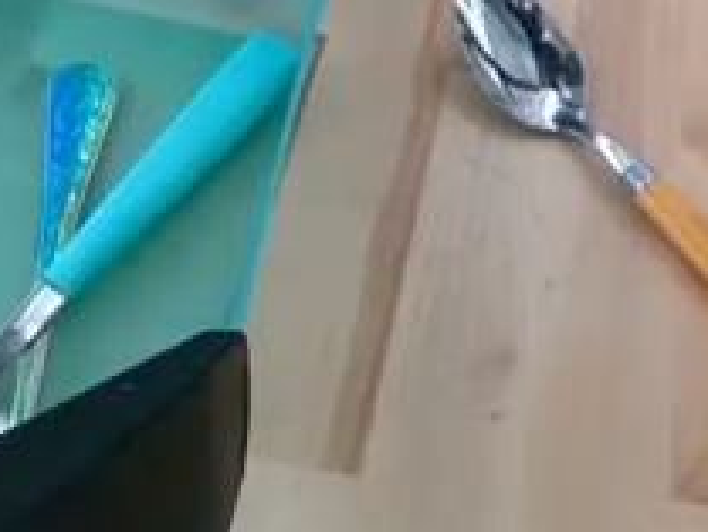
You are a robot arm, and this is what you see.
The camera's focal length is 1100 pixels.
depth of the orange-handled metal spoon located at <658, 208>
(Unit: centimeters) 35.2 centimeters
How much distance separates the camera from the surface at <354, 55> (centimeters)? 38.3 centimeters
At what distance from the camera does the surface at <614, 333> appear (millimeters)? 336 millimeters
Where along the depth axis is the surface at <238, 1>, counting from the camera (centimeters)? 36.9 centimeters
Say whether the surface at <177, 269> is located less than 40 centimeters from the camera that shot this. Yes
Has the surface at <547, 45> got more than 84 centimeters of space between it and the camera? No
